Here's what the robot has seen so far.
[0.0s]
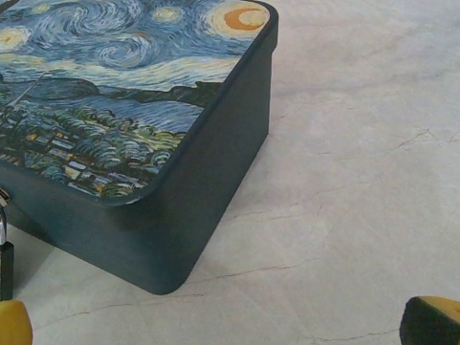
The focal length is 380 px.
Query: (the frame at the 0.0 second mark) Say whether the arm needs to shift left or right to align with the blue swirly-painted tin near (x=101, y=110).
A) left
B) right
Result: A
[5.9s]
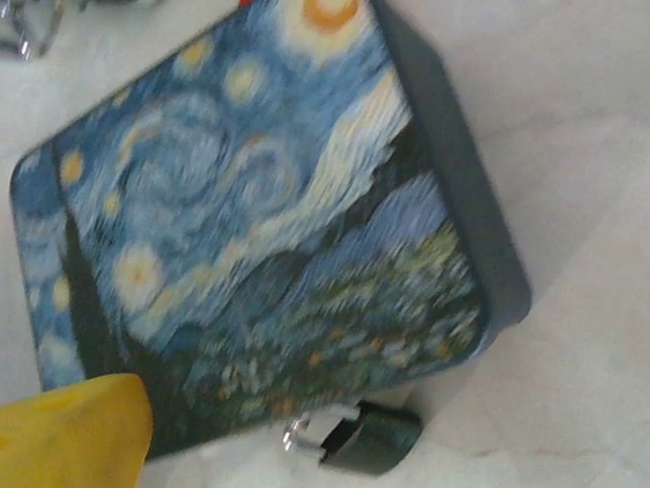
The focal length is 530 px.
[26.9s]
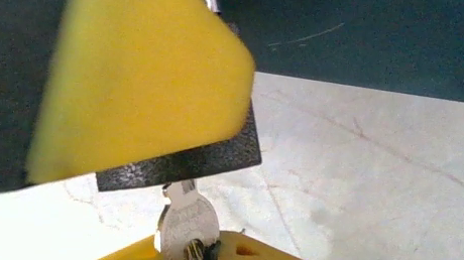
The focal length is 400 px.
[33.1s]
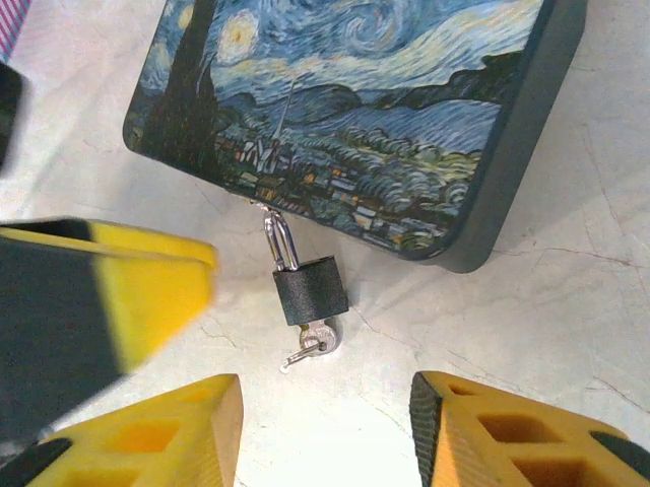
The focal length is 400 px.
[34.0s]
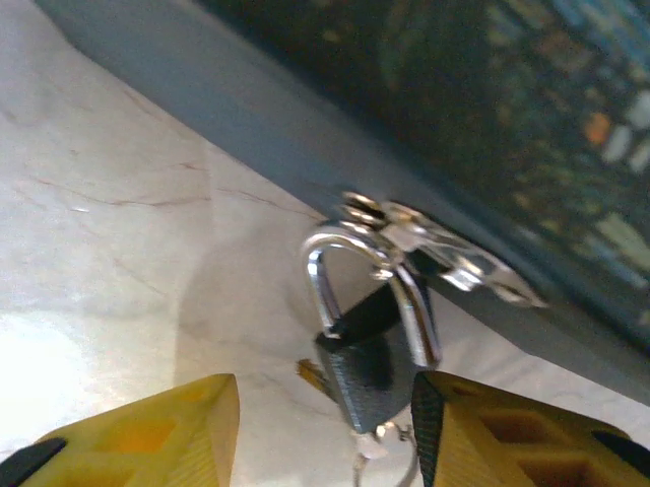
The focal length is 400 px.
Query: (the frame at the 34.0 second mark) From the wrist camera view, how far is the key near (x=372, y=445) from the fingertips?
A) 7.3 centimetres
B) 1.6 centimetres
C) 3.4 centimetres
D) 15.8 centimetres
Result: C
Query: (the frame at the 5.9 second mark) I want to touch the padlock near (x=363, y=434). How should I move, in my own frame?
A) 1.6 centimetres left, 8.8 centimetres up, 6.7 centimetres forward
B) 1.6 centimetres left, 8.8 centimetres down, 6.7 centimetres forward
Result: B
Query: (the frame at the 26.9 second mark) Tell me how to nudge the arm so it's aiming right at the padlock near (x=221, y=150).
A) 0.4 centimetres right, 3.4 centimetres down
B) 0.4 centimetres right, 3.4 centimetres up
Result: B
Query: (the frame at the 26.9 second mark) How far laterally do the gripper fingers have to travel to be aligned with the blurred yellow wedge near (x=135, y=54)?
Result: 0.8 centimetres left.
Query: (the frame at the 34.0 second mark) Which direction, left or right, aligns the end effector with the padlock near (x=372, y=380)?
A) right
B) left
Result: A
